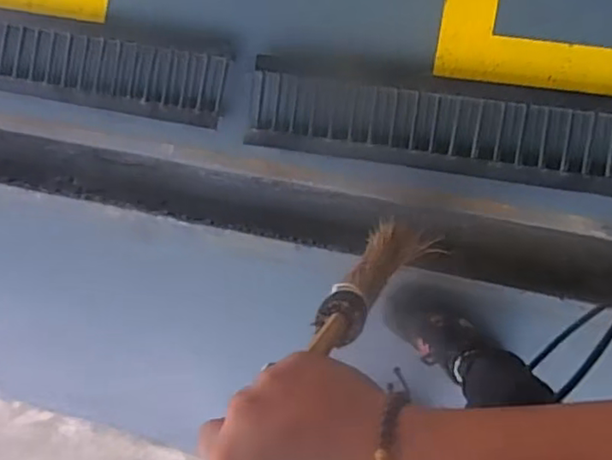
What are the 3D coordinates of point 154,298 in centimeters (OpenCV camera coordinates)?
(-34.1, 15.2, 139.6)

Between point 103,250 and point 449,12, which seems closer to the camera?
point 449,12

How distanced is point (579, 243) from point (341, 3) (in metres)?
0.69

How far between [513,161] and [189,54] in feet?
2.33

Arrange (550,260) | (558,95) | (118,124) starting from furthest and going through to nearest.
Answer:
(118,124), (550,260), (558,95)

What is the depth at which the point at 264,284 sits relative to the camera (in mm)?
1352

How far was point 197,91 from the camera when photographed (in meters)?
1.30

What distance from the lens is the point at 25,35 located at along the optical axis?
1.38 meters

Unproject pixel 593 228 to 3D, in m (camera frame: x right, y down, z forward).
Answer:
(0.554, -0.005, 1.160)

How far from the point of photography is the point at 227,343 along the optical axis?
1.40m

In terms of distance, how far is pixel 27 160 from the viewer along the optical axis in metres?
1.52

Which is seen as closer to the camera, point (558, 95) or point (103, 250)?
point (558, 95)

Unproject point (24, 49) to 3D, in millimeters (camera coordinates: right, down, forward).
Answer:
(-645, -417, 1394)

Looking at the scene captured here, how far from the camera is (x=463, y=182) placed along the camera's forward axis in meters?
1.21

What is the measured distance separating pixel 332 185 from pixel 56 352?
2.522ft

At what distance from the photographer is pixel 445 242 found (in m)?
1.29

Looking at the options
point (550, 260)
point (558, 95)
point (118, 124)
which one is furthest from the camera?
point (118, 124)

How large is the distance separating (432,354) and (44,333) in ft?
2.99

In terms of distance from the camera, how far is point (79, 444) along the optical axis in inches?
58.35

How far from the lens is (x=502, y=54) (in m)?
1.19

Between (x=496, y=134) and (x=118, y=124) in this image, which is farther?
(x=118, y=124)

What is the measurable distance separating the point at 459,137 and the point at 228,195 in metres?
0.55

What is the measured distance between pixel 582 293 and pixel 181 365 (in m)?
0.89
